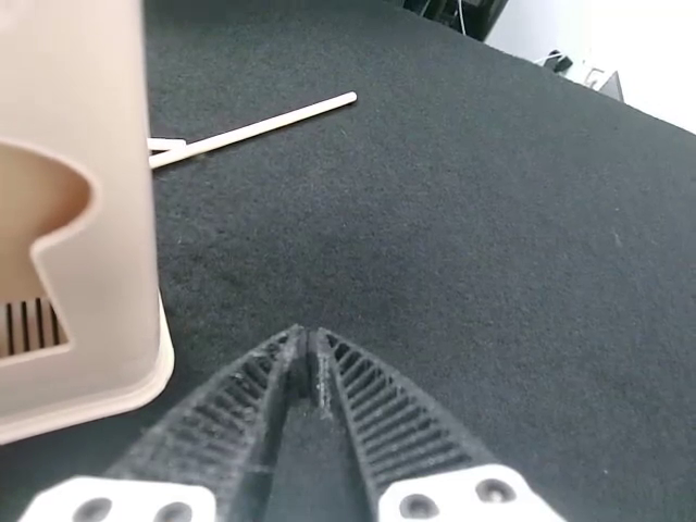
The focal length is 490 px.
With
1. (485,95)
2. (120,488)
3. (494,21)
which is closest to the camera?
(120,488)

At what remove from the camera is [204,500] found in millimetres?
77

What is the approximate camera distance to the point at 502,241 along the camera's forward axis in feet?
0.865

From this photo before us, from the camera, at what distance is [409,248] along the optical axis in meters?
0.245

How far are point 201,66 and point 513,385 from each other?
24.1 centimetres

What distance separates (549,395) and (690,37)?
0.922 metres

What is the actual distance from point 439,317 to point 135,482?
0.165 metres

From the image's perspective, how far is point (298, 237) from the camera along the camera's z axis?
234mm

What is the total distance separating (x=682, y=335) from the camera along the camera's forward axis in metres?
0.254

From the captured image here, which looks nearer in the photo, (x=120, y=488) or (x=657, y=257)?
(x=120, y=488)

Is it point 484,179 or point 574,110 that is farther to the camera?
point 574,110

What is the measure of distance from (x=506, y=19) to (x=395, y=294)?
1452mm

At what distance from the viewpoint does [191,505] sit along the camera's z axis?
75 mm

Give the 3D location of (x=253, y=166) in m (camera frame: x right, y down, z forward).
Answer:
(-0.045, -0.044, 0.253)

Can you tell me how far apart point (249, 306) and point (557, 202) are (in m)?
0.194

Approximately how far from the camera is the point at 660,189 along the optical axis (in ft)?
1.068

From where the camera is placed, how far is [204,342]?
19.4 centimetres

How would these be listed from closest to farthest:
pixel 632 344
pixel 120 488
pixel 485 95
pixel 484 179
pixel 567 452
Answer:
pixel 120 488 < pixel 567 452 < pixel 632 344 < pixel 484 179 < pixel 485 95

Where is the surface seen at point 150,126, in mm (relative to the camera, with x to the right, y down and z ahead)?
(-98, -65, 254)

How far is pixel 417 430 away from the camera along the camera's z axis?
0.320ft

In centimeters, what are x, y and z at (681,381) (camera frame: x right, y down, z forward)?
(16.3, 6.1, 23.7)

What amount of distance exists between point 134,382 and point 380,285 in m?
0.110

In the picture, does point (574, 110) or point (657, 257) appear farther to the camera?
point (574, 110)
